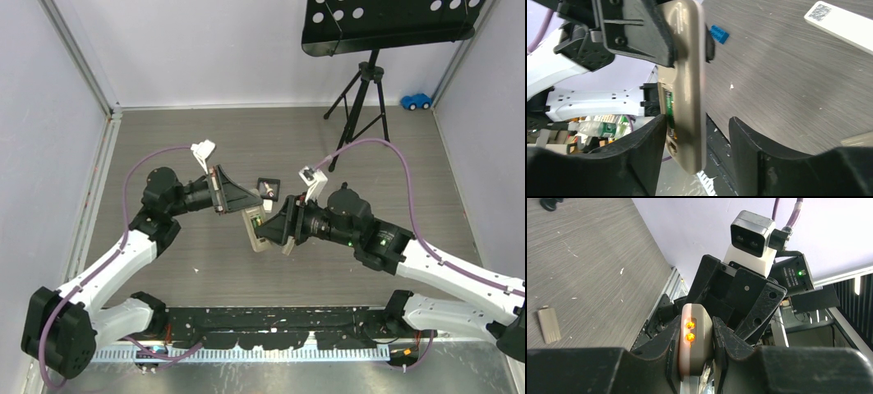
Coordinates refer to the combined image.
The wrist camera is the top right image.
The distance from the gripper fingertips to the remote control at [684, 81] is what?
about 4.4 cm
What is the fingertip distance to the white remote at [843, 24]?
about 29.3 cm
